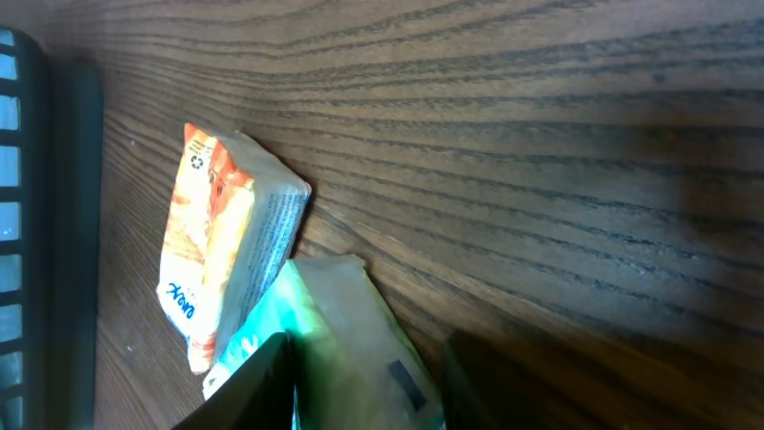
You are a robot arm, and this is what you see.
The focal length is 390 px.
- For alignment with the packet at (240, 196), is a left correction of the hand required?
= yes
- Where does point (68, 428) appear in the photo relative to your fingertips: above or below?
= below
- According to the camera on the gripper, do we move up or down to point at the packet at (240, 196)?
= up
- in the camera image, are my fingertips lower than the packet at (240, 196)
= yes
